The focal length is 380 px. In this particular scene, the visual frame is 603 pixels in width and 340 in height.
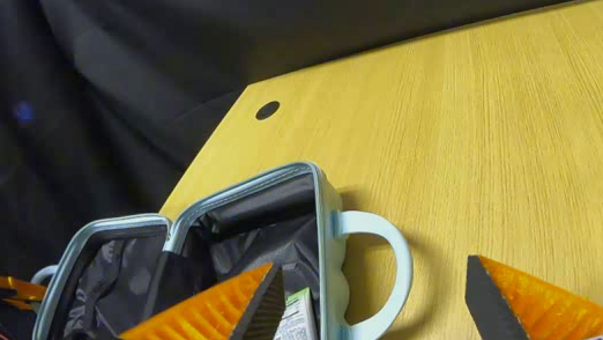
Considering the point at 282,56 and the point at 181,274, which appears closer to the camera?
the point at 181,274

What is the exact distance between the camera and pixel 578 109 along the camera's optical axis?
0.334m

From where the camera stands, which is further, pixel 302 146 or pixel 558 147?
pixel 302 146

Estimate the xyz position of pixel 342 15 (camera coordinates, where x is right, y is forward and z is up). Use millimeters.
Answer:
(66, 605, 310)

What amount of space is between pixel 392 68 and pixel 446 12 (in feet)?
0.495

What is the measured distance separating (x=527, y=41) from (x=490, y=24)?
0.325ft

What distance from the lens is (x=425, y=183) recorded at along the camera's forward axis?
397mm

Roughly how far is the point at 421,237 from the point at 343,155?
19.0cm

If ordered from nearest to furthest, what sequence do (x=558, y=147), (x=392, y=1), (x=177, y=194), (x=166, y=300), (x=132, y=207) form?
(x=558, y=147)
(x=166, y=300)
(x=392, y=1)
(x=177, y=194)
(x=132, y=207)

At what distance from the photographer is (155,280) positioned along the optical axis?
0.379 meters

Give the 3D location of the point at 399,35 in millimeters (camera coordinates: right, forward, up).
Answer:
(172, 608, 273)

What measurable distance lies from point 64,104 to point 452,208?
91.0 cm

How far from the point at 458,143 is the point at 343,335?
277 mm

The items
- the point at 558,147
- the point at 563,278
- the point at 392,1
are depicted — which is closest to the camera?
the point at 563,278

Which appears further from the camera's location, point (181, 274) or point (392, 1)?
point (392, 1)

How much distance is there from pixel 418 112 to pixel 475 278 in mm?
384

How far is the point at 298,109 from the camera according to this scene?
0.651 metres

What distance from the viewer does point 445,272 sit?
0.313 m

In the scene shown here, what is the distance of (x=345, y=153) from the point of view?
505 millimetres

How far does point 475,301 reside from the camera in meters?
0.130

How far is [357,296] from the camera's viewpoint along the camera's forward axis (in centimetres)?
34.9

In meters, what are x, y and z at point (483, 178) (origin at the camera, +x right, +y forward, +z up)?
(0.189, 0.358, -0.015)

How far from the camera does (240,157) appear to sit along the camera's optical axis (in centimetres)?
63.4
